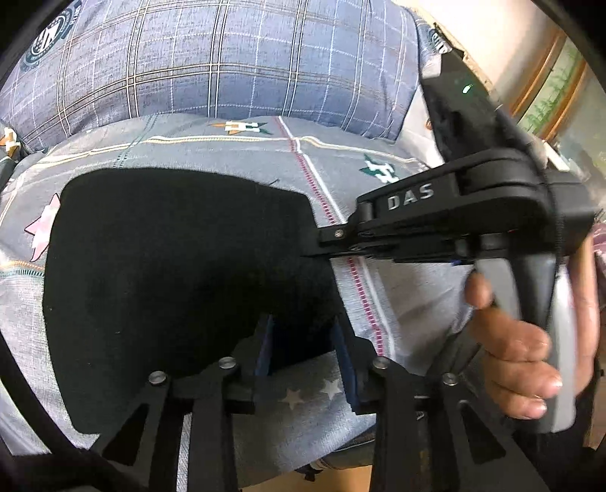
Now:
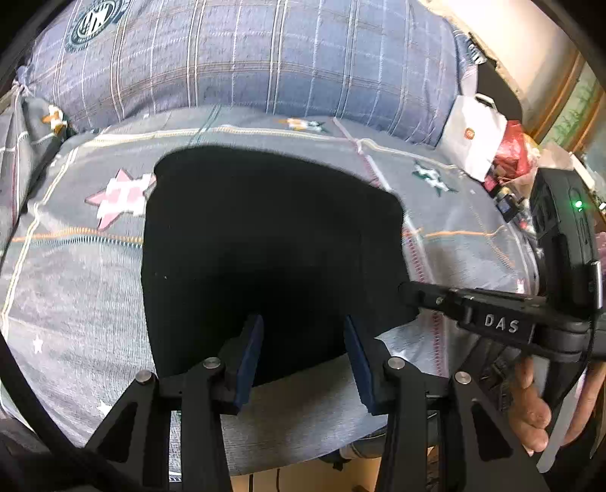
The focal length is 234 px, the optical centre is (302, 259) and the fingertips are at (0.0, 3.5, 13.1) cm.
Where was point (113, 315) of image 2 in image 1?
[44, 346]
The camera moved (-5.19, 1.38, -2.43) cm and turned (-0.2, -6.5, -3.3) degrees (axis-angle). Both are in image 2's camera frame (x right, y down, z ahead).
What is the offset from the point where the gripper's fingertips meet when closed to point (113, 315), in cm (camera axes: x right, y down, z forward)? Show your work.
In image 1: (44, 346)
Lens distortion: too large to triangulate
Estimated depth ≈ 12.9 cm
Right of the camera ≈ -14.1 cm
Down from the camera ≈ 4.2 cm
Offset = (right, down, depth) − fingertips = (-14.1, 4.2, 12.9) − (0.0, 3.5, 13.1) = (-14.1, 0.7, -0.2) cm
Between the fingers? no
